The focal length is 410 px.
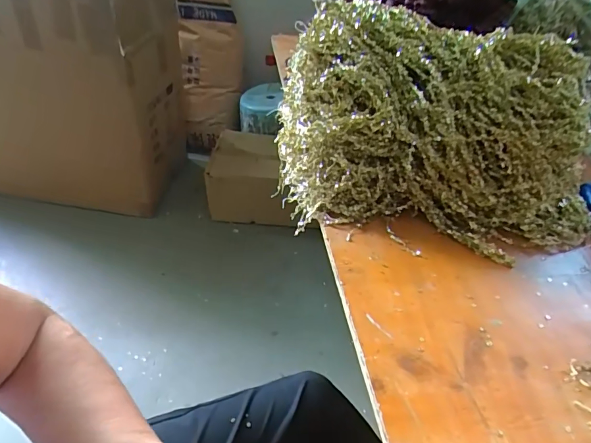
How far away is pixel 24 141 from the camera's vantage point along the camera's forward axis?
1.155 meters

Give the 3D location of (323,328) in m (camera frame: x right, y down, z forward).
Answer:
(0.073, 0.281, 1.072)

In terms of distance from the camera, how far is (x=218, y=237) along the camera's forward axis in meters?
1.360

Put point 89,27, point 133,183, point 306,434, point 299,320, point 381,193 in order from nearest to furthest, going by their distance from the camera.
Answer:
point 306,434
point 381,193
point 89,27
point 299,320
point 133,183

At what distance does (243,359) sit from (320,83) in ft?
2.439

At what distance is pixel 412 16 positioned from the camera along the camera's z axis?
0.528m

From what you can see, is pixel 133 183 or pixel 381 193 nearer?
pixel 381 193

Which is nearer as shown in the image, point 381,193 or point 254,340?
point 381,193

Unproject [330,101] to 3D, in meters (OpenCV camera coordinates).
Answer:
(0.046, -0.161, 0.557)

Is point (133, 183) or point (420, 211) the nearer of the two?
point (420, 211)

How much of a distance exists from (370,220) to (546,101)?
254mm

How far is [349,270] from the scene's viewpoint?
0.487 metres

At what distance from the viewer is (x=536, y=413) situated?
0.365 metres

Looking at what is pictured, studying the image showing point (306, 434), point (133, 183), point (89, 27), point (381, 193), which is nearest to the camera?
point (306, 434)

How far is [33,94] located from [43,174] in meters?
0.307

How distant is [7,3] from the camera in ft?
2.900

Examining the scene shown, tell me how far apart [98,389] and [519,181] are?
51.8 centimetres

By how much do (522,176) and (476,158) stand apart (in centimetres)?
6.7

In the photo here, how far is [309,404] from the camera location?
0.518m

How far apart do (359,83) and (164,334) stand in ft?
2.702

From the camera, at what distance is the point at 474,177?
517mm

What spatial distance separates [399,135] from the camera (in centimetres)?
51.1

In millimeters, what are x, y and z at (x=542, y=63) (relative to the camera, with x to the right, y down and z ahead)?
(314, -201, 538)
